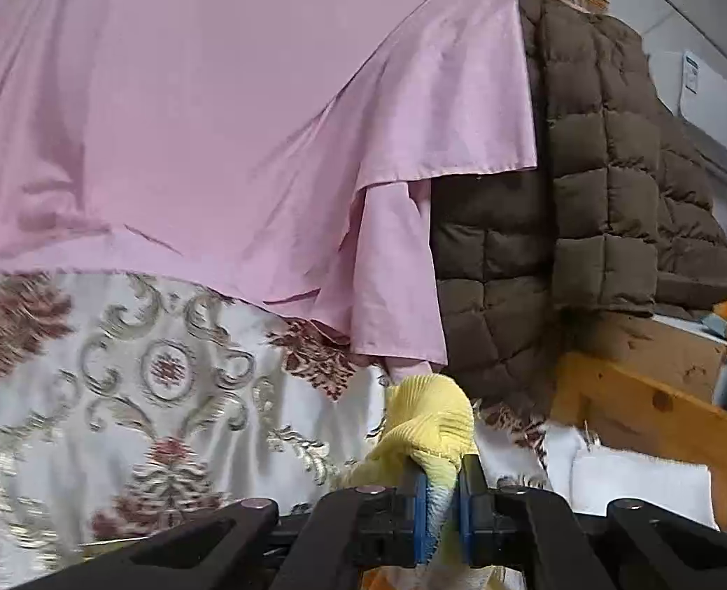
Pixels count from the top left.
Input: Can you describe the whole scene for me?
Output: A black gripper with blue on its fingertips is holding a yellow knitted item. Behind it are a large pink cloth, a white fabric with an ornate red and gold pattern, and a dark brown quilted item. On the right there is some orange-toned wood and a white cloth.
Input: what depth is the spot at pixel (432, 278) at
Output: 71.9 centimeters
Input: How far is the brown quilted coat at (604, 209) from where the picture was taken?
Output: 60.7 centimeters
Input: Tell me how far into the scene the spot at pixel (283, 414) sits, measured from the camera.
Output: 53.0 centimeters
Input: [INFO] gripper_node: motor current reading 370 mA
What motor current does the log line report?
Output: 370 mA
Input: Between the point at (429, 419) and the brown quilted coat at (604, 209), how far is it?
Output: 55.8 centimeters
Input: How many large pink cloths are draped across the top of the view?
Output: There is one large pink cloth.
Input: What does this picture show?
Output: It shows a gripper holding a piece of yellow knitted fabric in front of draped cloths and a brown quilted item.
